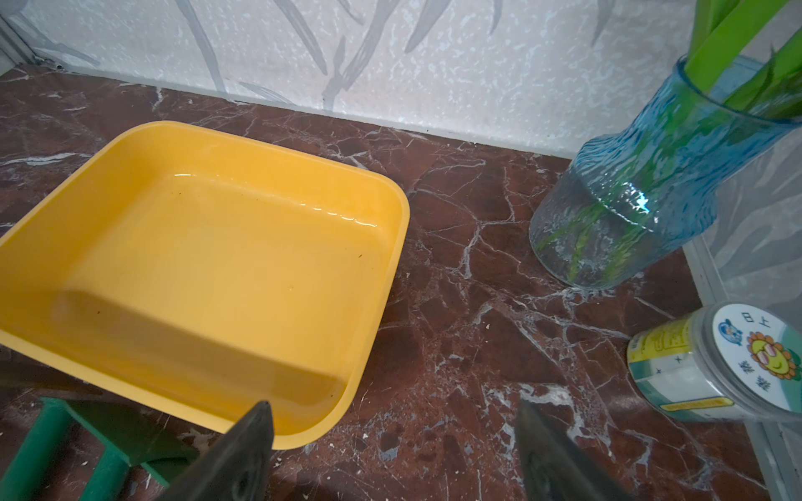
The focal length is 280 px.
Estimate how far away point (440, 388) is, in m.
0.277
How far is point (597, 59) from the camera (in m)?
0.367
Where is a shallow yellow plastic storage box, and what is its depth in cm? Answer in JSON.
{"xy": [199, 270], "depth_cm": 32.4}
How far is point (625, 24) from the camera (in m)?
0.335
